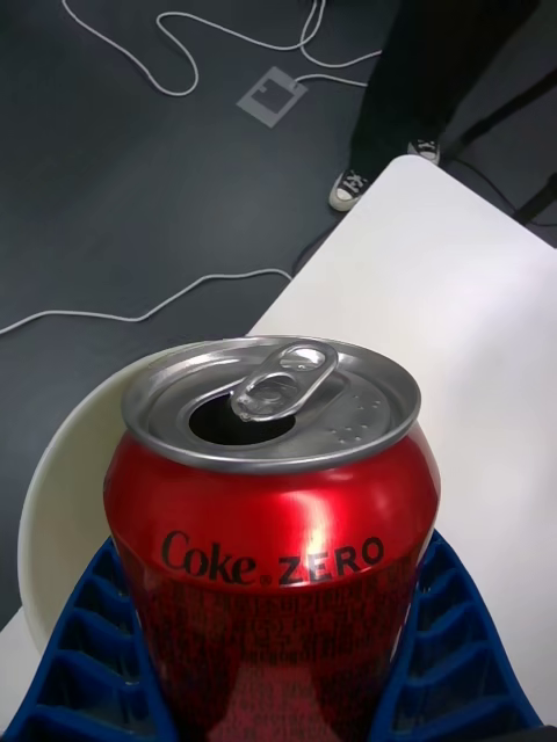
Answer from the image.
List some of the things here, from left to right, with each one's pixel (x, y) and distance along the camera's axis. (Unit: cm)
1. white bowl: [63, 522], 26.0 cm
2. black sneaker: [349, 186], 148.4 cm
3. black sneaker: [428, 150], 154.9 cm

